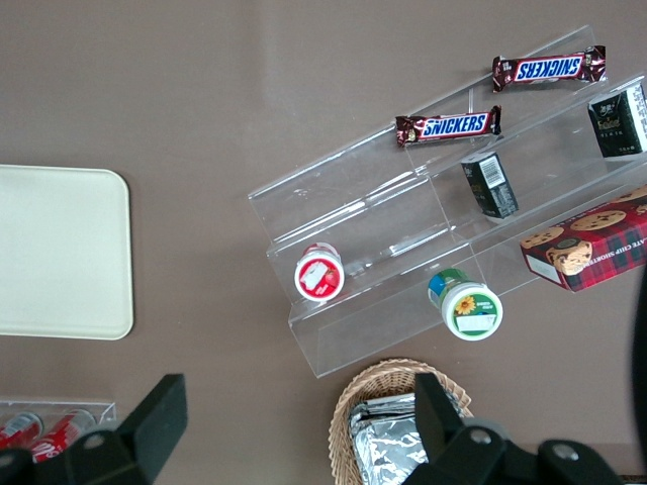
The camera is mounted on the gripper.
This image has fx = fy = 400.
- point x=103, y=282 z-depth: 23.3 inches
- d(point x=288, y=165, point x=532, y=130): 12.9 inches
- point x=139, y=321 to point x=274, y=227 straight line: 9.9 inches
- point x=139, y=333 depth from viewpoint: 23.8 inches
- 3D dist point x=139, y=333 to point x=103, y=282: 3.6 inches
- point x=139, y=321 z distance from camera: 23.7 inches
